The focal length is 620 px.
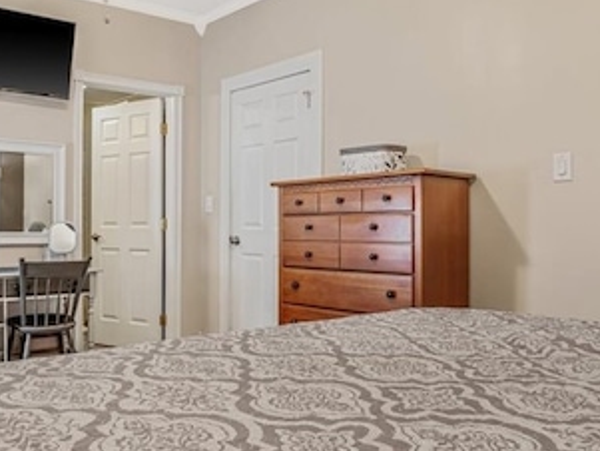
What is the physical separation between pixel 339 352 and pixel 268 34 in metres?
3.38

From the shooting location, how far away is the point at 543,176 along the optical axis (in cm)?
301

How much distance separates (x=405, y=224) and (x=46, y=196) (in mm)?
2467

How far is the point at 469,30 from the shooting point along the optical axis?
3262 millimetres

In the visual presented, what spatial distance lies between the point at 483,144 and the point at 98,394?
2633 mm

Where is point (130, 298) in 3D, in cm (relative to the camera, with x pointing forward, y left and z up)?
(488, 137, -59)

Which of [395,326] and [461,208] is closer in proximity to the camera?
[395,326]

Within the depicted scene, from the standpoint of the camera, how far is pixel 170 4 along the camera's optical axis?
4542 mm

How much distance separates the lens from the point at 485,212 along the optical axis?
3.20 meters

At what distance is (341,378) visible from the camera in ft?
3.63

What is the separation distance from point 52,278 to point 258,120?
1877 mm

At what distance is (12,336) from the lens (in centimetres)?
343

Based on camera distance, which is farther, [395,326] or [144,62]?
[144,62]

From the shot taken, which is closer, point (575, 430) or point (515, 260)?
point (575, 430)

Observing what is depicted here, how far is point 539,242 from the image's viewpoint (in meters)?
3.01

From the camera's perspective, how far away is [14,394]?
938 millimetres

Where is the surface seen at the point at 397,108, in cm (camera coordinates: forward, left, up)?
(356, -51, 64)

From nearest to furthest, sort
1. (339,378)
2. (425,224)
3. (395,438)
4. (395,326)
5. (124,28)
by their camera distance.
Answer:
(395,438) → (339,378) → (395,326) → (425,224) → (124,28)

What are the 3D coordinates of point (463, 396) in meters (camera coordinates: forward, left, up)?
(1.02, -0.25, -0.26)

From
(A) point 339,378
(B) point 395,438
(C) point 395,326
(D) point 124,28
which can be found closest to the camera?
(B) point 395,438

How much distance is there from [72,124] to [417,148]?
2300 millimetres

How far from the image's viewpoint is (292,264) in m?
3.38

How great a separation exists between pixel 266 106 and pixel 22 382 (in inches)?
139
